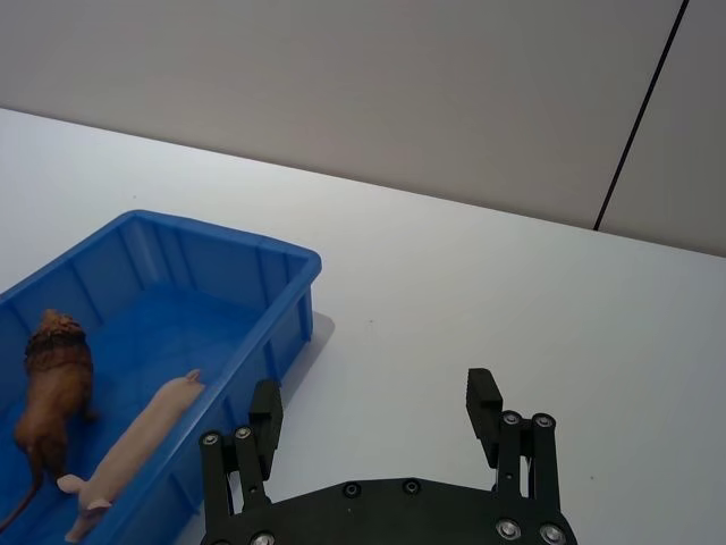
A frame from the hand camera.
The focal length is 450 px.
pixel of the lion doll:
55,368
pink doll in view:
1
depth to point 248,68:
529 mm
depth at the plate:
Plate not visible
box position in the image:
284,301
